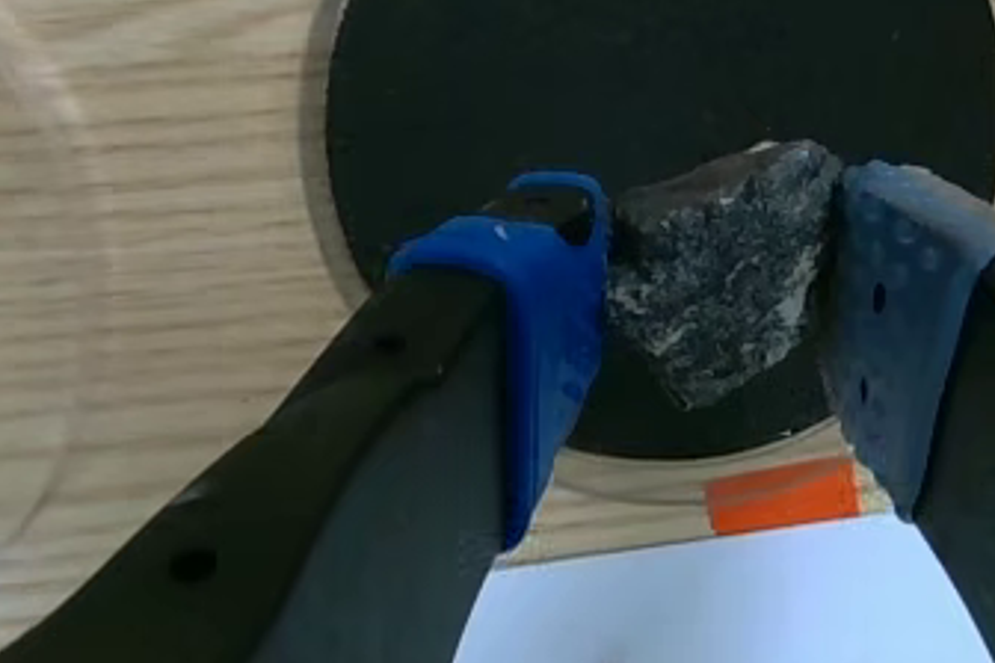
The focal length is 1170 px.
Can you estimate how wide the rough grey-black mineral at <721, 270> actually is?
roughly 0.023 m

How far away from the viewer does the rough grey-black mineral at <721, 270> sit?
roughly 0.132 m

